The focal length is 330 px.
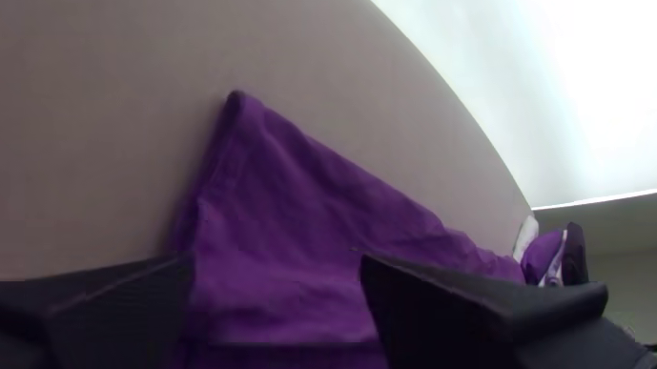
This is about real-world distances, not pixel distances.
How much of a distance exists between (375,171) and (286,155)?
10.0 cm

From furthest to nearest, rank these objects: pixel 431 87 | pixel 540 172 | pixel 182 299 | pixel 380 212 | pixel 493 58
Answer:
pixel 540 172 > pixel 493 58 > pixel 431 87 > pixel 380 212 > pixel 182 299

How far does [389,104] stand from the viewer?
0.316 meters

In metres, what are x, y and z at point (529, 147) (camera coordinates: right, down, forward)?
(0.541, -0.094, 0.756)

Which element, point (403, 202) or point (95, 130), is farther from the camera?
point (403, 202)

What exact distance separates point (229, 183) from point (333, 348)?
143 millimetres

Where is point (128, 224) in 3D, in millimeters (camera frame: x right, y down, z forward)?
(-98, 21, 140)

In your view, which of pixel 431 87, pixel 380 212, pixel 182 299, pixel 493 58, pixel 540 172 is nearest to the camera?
pixel 182 299

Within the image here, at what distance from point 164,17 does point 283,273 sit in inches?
6.87

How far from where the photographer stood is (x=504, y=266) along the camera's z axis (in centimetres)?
48.3

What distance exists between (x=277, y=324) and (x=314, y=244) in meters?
0.064

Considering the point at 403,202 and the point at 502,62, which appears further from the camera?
the point at 502,62

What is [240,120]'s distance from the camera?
0.580ft

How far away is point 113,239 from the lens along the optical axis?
0.134 metres

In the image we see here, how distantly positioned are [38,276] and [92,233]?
3.7 centimetres

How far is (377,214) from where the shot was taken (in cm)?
26.4

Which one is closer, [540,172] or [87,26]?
[87,26]

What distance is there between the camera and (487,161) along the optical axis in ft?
1.727

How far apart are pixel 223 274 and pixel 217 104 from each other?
0.326 ft

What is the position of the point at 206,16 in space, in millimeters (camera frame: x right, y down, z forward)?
(-77, -111, 185)

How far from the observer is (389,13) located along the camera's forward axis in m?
0.475

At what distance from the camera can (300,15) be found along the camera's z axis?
0.248 meters

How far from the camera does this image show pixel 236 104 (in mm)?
181
